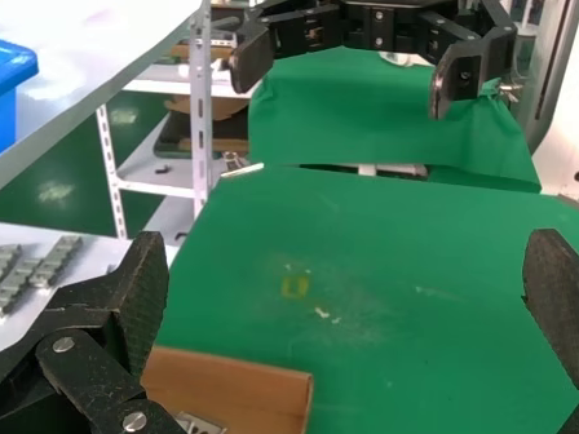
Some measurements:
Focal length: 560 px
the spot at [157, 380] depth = 552 millimetres
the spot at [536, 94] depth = 1832 millimetres
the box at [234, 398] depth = 542 millimetres
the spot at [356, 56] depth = 1431 millimetres
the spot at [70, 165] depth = 2404 millimetres
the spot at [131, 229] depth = 2074 millimetres
